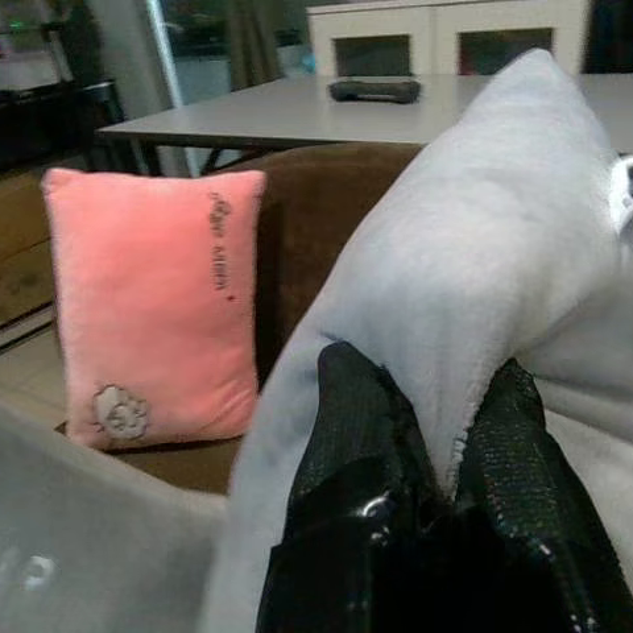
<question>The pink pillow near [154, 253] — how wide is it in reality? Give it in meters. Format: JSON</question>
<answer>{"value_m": 0.249}</answer>
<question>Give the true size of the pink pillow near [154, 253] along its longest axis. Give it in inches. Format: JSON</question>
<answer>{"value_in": 13.8}</answer>
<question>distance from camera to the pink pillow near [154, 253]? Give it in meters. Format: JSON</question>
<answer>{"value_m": 0.664}</answer>
